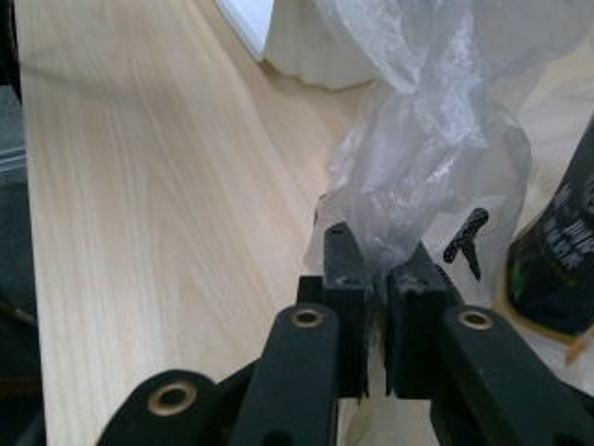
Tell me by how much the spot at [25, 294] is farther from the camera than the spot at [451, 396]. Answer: Around 0.249 meters, I think.
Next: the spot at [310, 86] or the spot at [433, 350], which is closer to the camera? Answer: It looks like the spot at [433, 350] is nearer.
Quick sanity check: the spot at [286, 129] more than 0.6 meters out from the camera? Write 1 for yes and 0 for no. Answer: 0
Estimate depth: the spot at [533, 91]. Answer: 0.295 meters.
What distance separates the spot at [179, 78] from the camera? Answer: I'd say 0.315 meters.
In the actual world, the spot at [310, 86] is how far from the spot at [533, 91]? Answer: Around 0.170 meters.
